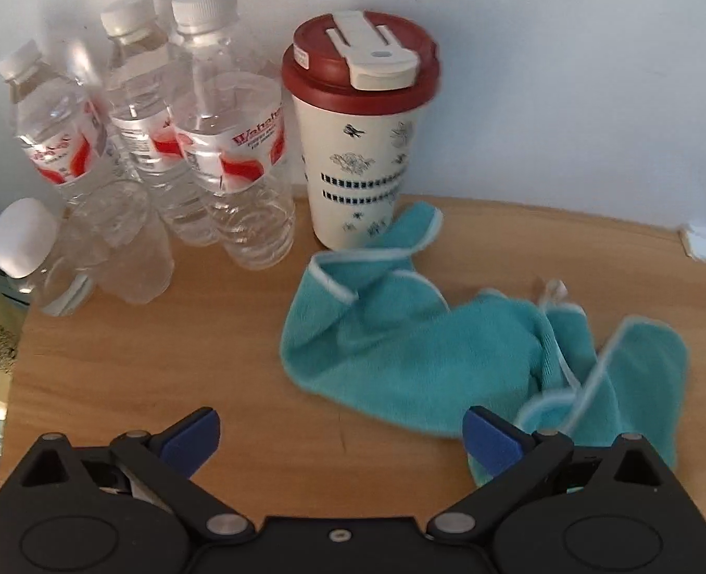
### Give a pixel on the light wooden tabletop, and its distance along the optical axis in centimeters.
(160, 365), 28 cm

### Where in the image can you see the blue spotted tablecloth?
No blue spotted tablecloth visible.

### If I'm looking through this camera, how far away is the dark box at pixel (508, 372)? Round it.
Not visible.

